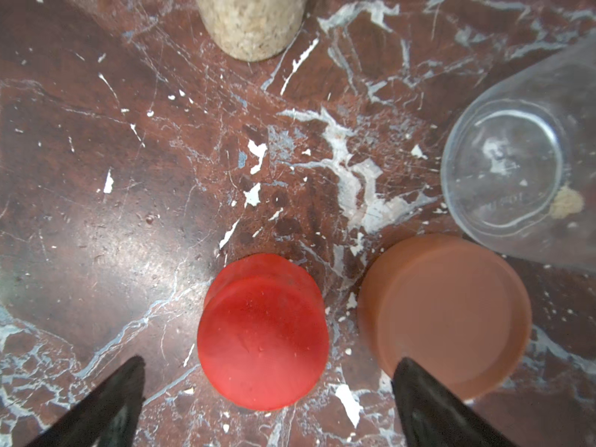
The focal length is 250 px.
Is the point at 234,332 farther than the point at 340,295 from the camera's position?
No

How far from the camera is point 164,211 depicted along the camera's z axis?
138 millimetres

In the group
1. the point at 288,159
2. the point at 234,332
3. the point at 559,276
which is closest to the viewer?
the point at 234,332

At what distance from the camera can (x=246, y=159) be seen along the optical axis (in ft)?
0.460

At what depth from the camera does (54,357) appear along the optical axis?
5.44 inches

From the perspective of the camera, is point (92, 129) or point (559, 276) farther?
point (559, 276)

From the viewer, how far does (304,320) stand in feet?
0.399

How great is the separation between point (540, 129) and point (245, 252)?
0.573ft

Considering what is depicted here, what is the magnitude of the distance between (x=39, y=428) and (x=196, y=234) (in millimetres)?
158

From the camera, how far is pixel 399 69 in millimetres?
145

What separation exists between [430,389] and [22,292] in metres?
0.213

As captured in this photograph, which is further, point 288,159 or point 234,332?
point 288,159

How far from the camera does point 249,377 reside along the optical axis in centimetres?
12.3

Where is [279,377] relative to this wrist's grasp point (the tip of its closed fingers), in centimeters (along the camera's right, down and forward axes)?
(0.2, 2.1, 3.0)

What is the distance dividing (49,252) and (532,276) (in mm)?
286

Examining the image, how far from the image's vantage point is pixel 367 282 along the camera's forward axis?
0.150m

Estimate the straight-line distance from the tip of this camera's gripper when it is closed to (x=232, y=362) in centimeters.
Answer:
3.8

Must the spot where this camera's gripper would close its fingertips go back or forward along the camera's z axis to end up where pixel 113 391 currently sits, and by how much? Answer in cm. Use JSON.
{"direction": "back", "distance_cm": 2.6}

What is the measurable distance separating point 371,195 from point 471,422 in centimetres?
10.1

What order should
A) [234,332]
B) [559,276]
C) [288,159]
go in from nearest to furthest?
[234,332]
[288,159]
[559,276]

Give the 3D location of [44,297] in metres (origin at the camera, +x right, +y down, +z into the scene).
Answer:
(-0.154, 0.042, 0.134)

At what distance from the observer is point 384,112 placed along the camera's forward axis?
0.479ft

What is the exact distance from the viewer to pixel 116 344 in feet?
0.465

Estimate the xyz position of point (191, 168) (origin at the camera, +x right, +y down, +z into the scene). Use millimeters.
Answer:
(-61, -29, 137)

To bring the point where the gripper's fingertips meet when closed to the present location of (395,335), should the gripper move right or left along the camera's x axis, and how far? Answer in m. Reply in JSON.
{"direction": "right", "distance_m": 0.062}

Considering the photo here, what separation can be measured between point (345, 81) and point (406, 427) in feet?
0.486

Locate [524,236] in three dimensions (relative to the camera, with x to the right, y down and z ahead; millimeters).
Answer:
(128, 7, 161)
